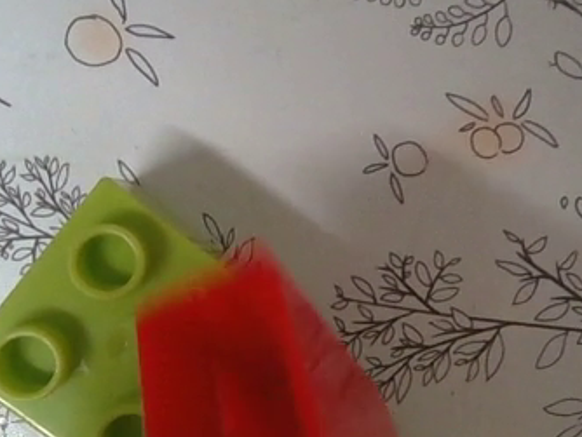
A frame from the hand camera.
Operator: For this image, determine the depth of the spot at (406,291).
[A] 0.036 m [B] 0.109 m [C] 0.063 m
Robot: B
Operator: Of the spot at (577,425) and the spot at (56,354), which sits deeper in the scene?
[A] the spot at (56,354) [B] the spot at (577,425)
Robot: B
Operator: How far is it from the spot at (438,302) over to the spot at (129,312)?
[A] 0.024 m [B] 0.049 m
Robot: B
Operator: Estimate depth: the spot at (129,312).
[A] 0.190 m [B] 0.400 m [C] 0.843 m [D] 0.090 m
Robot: D
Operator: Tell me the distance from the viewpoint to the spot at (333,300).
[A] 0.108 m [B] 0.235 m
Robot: A
